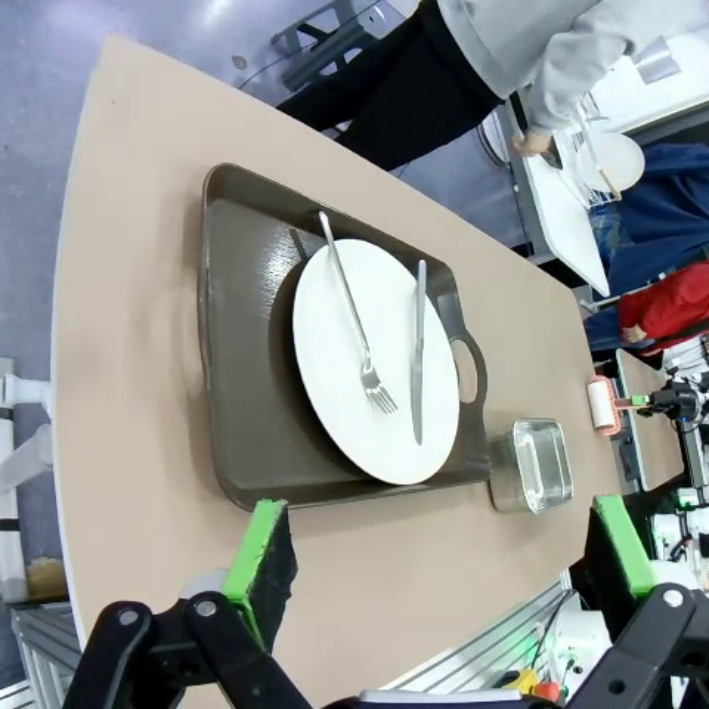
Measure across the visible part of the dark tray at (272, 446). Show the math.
True span ≈ 27.9 cm
Opposite edges: (327, 207), (357, 498)
Apparent span = sqrt((357 - 327)^2 + (498 - 207)^2) = 293 px
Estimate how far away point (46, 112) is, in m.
1.051
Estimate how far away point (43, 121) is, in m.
1.046
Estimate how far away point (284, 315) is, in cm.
46.2
